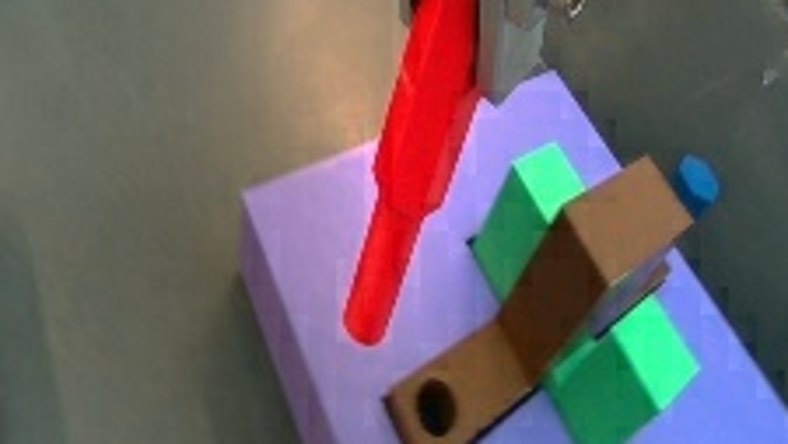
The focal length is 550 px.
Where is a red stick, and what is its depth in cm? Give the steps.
Location: (436, 96)
Edge pixels: (384, 134), (455, 154)
Size in pixels = √((455 − 384)² + (154 − 134)²) = 74 px
True size ≈ 2.1 cm
Distance = focal length × true size / size in pixels = 550 × 2.1 / 74 = 15.6 cm
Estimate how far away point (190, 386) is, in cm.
26.6
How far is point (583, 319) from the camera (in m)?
0.218
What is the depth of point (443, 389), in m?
0.242
